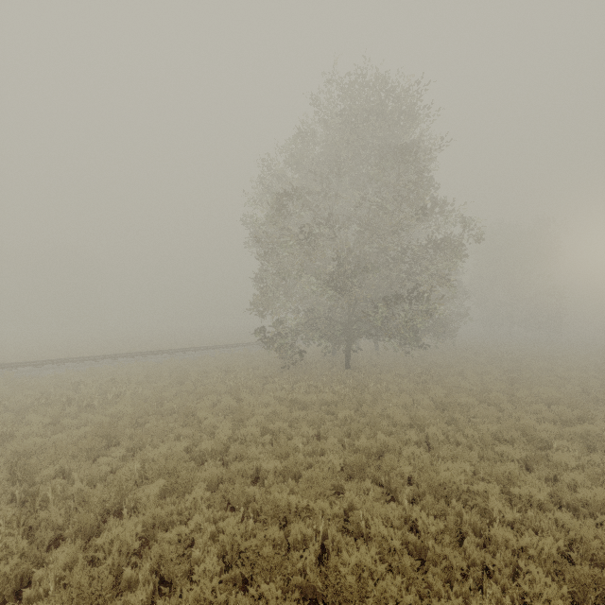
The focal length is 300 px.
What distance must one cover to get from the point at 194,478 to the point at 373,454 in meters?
4.74

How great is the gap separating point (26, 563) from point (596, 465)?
12.4 m

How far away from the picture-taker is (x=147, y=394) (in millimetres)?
14281

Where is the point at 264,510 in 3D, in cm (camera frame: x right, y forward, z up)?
(-77, 608, -419)

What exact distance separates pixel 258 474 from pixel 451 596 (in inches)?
197

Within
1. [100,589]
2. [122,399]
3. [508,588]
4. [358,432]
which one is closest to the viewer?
[100,589]

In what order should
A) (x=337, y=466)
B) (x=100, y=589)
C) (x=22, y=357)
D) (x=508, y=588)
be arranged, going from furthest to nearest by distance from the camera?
(x=22, y=357) > (x=337, y=466) > (x=508, y=588) > (x=100, y=589)

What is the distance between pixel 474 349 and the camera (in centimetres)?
2970

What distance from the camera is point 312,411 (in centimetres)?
1191

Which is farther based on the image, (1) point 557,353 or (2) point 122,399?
(1) point 557,353

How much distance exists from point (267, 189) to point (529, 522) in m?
18.5

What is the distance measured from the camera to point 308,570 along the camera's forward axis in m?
4.57

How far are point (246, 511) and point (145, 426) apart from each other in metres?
5.92

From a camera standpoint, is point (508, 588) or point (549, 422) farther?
point (549, 422)

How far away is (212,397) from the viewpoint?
1331 centimetres

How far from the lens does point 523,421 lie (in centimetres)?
1012

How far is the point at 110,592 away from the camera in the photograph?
435cm

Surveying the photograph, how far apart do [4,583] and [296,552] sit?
4338mm

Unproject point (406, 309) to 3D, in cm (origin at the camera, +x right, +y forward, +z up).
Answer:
(586, 1697, -40)

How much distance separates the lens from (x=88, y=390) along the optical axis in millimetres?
14109

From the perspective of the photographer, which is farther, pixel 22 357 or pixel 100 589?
pixel 22 357

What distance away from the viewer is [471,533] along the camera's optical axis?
5.55 m
